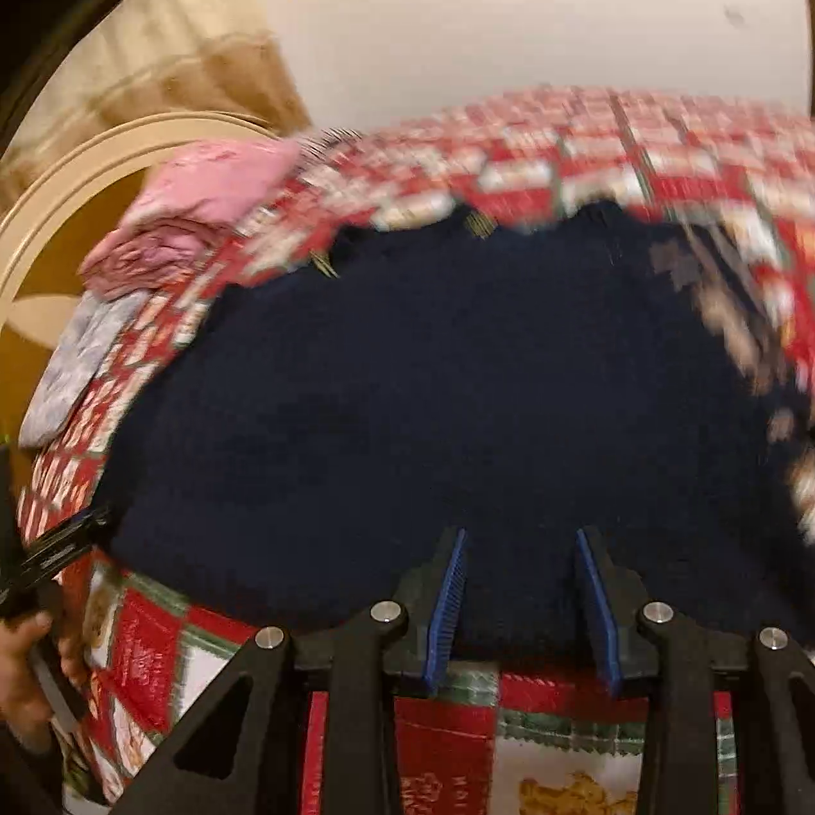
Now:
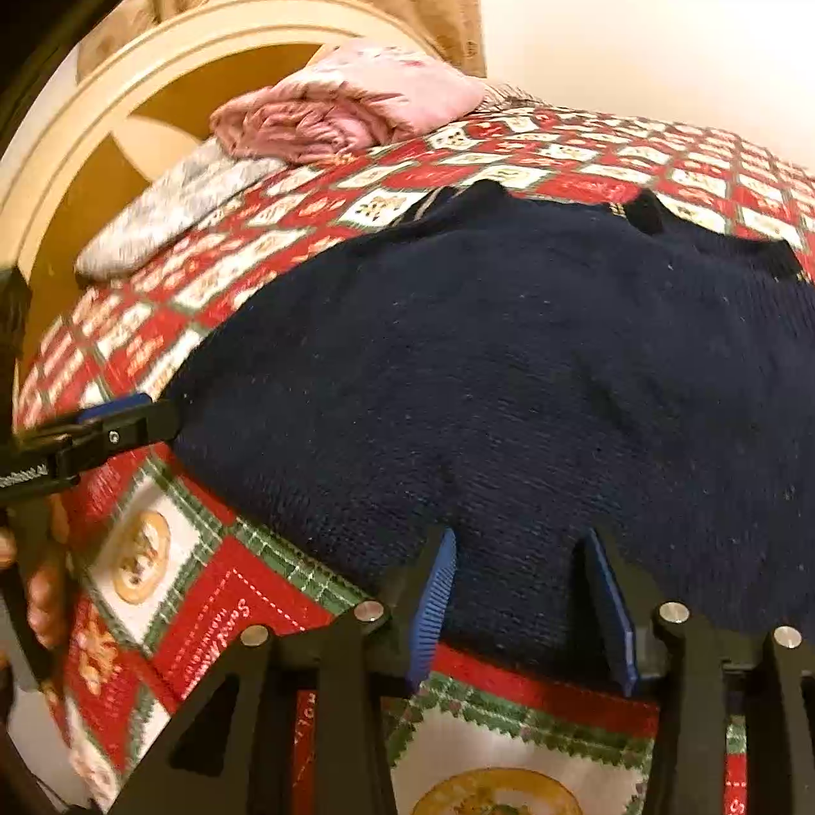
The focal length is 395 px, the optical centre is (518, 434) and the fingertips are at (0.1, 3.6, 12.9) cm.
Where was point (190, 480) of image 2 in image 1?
[135, 573]
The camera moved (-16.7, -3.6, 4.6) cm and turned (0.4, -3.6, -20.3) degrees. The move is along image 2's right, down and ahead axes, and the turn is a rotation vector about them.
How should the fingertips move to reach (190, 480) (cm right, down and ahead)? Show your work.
Match in image 1: (135, 573)
Lens distortion: too large to triangulate
Depth ≈ 14.2 cm
Right of the camera ≈ -16.0 cm
Down from the camera ≈ 2.3 cm
Offset = (right, down, depth) − fingertips = (-16.0, 2.3, 14.2) − (0.1, 3.6, 12.9) = (-16.1, -1.3, 1.3) cm
Would closing now pinch that exact spot? no
